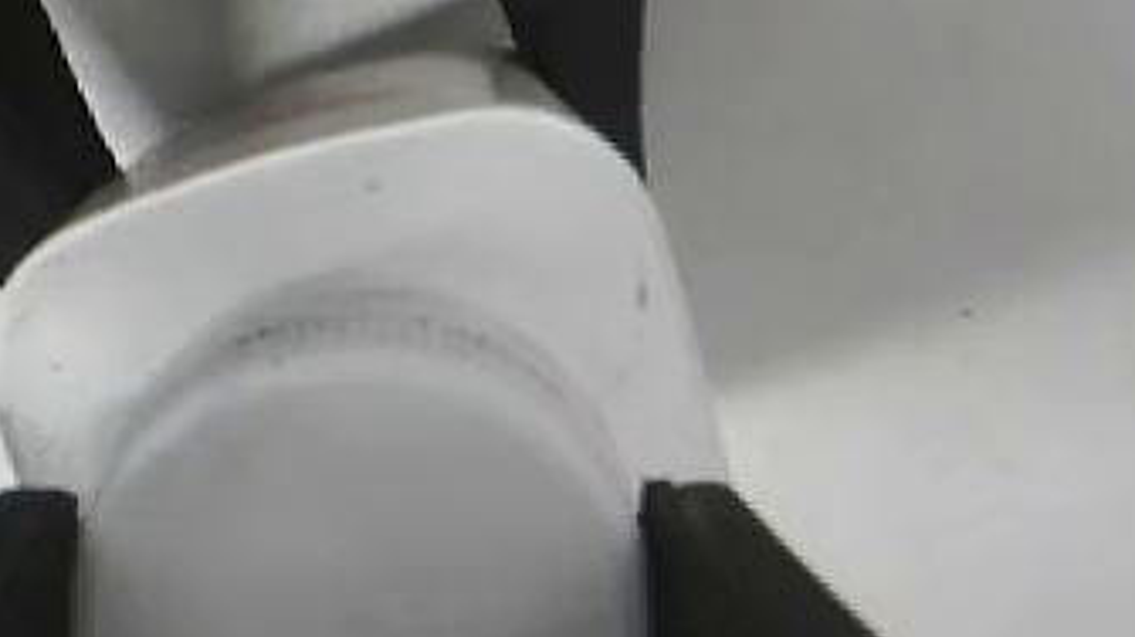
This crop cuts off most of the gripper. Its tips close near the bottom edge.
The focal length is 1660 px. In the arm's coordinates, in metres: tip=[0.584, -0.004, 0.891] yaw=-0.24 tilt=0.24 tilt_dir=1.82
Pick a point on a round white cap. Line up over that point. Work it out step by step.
Round white cap: at (357, 608)
Going straight down, the gripper lands at: (364, 608)
Gap right in the picture: about 0.001 m
Gap up in the picture: about 0.008 m
Picture right, in the arm's axes = (cos(yaw), sin(yaw)) = (cos(-0.24), sin(-0.24)) = (0.971, -0.238)
Picture up, in the arm's axes = (-sin(yaw), cos(yaw)) = (0.238, 0.971)
Move = gap right * picture right + gap up * picture up = 0.001 * (0.971, -0.238) + 0.008 * (0.238, 0.971) = (0.003, 0.008) m
New position = tip + move = (0.584, -0.004) + (0.003, 0.008) = (0.587, 0.004) m
Length of the move = sqrt(0.003^2 + 0.008^2) = 0.009 m
Lined up to begin with (within 0.02 m)? 0.009 < 0.02, so yes
